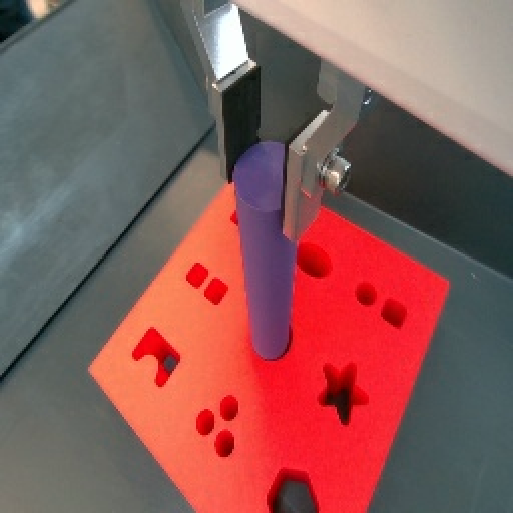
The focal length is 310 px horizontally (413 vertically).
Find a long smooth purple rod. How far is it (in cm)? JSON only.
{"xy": [267, 255], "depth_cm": 16.4}
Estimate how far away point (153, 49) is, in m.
0.439
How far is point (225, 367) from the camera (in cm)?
26.0
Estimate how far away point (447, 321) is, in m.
0.301
